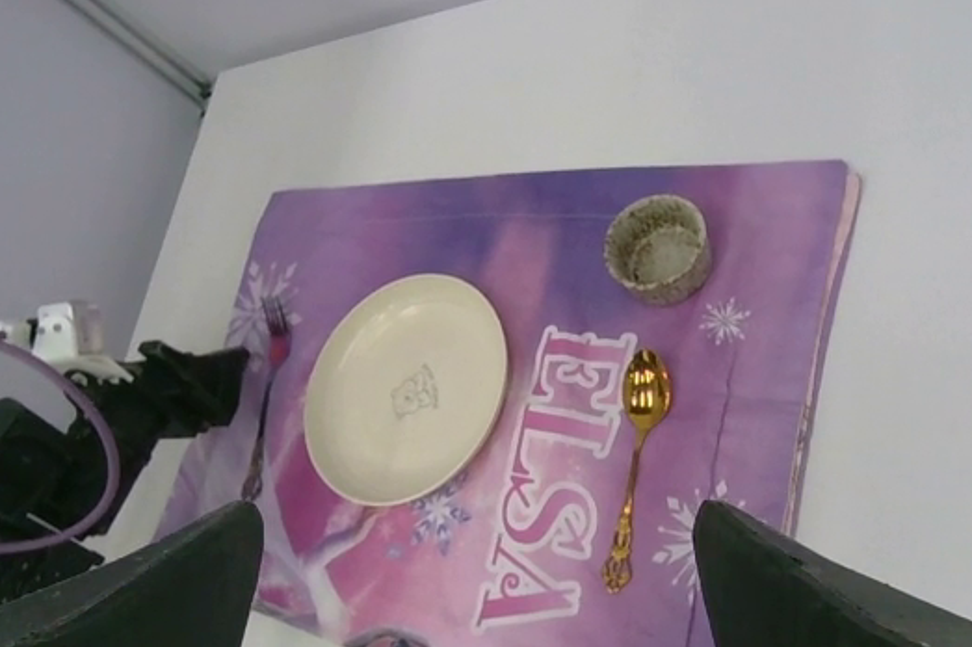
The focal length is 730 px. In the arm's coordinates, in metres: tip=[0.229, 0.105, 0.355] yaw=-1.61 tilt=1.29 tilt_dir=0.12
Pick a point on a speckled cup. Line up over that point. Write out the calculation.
Speckled cup: at (656, 242)
Spot straight below the gripper: (759, 637)
Offset right in the image ≈ -0.034 m
Offset up in the image ≈ 0.282 m
Image right, in the arm's axes = (cos(yaw), sin(yaw)) = (cos(-1.61), sin(-1.61)) = (-0.039, -0.999)
Image up, in the arm's axes = (-sin(yaw), cos(yaw)) = (0.999, -0.039)
Move = offset right × image right + offset up × image up = -0.034 × (-0.039, -0.999) + 0.282 × (0.999, -0.039) = (0.283, 0.023) m
Goal = tip + move = (0.229, 0.105) + (0.283, 0.023) = (0.512, 0.128) m
Length of the move = √(0.283² + 0.023²) = 0.284 m
Lined up before moving (within 0.02 m)? 0.284 ≥ 0.02, so no
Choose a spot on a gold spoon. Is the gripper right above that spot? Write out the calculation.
Gold spoon: at (645, 382)
Spot straight below the gripper: (759, 637)
Offset right in the image ≈ -0.048 m
Offset up in the image ≈ 0.167 m
Image right, in the arm's axes = (cos(yaw), sin(yaw)) = (cos(-1.61), sin(-1.61)) = (-0.039, -0.999)
Image up, in the arm's axes = (-sin(yaw), cos(yaw)) = (0.999, -0.039)
Move = offset right × image right + offset up × image up = -0.048 × (-0.039, -0.999) + 0.167 × (0.999, -0.039) = (0.169, 0.041) m
Goal = tip + move = (0.229, 0.105) + (0.169, 0.041) = (0.398, 0.146) m
Length of the move = √(0.169² + 0.041²) = 0.174 m
Lined up (within 0.02 m)? 0.174 ≥ 0.02, so no
